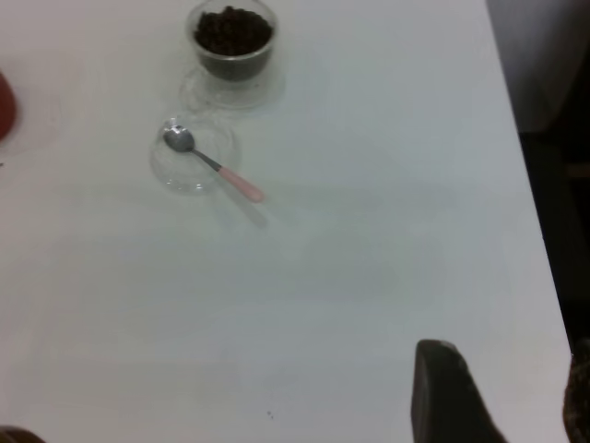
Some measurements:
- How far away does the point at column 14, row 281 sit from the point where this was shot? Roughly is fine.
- 0.48 m
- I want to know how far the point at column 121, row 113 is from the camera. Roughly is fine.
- 0.56 m
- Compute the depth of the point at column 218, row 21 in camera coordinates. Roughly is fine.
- 0.55 m
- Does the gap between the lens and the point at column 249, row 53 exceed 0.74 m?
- no
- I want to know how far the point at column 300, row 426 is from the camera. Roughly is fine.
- 0.44 m
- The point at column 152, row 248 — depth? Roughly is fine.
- 0.50 m
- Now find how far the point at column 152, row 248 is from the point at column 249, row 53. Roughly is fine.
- 0.21 m
